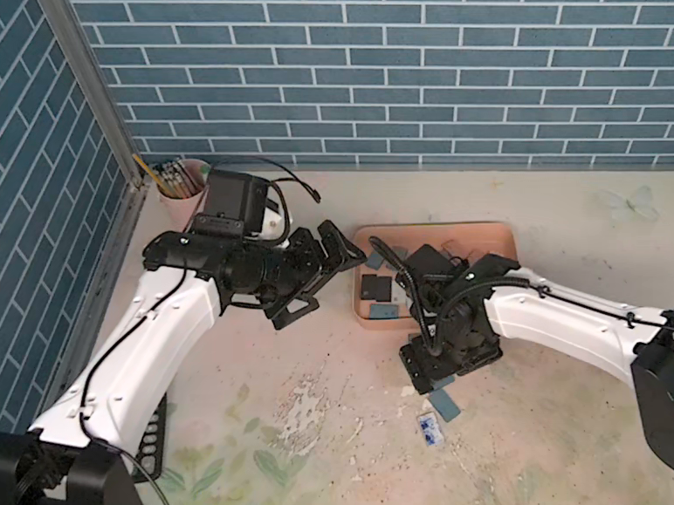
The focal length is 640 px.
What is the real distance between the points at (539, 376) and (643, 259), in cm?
29.4
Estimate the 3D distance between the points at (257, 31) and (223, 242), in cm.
56.0
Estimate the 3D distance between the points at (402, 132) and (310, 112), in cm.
17.5
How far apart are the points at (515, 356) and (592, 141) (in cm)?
47.6
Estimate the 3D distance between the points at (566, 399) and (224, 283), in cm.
56.2
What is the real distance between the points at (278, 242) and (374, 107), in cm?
50.2
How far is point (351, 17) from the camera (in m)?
1.028
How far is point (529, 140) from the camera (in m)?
1.231
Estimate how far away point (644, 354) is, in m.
0.531
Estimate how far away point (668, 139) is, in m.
1.229
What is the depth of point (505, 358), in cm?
98.4
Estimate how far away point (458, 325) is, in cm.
70.1
